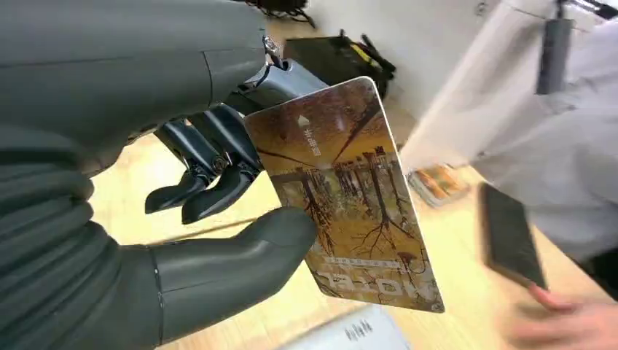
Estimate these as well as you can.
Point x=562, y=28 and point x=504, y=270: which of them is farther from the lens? Between point x=562, y=28 and point x=504, y=270, the object deeper in the scene is point x=504, y=270.
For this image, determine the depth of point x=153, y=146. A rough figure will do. The camera is separated from point x=153, y=146 by 0.31 meters.
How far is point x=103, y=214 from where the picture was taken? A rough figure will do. Point x=103, y=214 appears at a camera distance of 0.24 meters.
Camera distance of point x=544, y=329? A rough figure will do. The depth of point x=544, y=329 is 0.28 meters.
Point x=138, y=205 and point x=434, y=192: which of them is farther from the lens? Measured from the camera, the farther of point x=138, y=205 and point x=434, y=192 is point x=434, y=192.
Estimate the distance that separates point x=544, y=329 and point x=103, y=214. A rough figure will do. The distance of point x=544, y=329 from point x=103, y=214 is about 0.39 meters.
